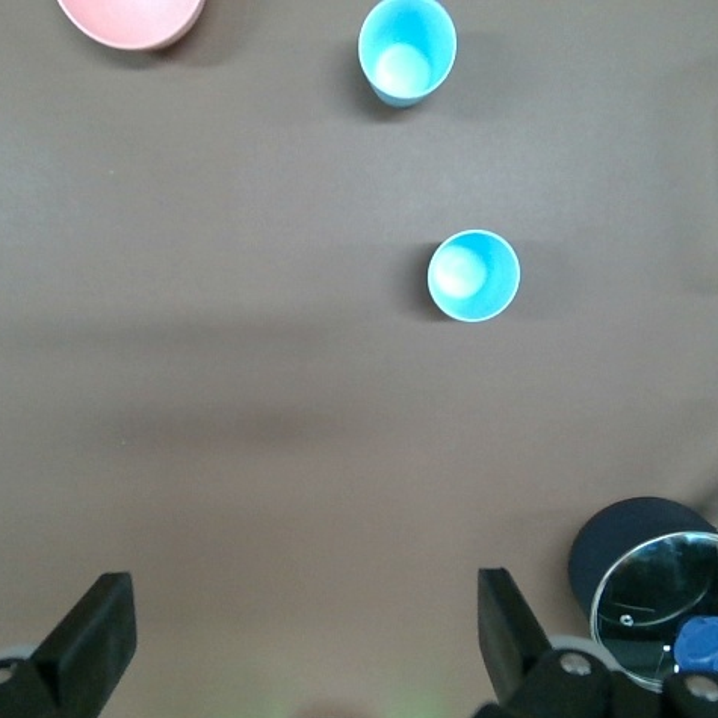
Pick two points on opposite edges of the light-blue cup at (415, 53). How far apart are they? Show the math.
Real span ≈ 8.3 cm
Edges: (359, 53), (455, 53)
Span in the image = 455 - 359 = 96 px
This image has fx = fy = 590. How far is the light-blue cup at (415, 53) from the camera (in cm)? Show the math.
Distance from the camera = focal length · real span / span in the image = 590 · 8.3 / 96 = 51.0 cm
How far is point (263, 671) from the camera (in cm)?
67.6
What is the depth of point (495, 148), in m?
0.548
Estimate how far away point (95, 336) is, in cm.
60.2
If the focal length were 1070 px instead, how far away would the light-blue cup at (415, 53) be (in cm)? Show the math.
Distance from the camera = focal length · real span / span in the image = 1070 · 8.3 / 96 = 92.5 cm
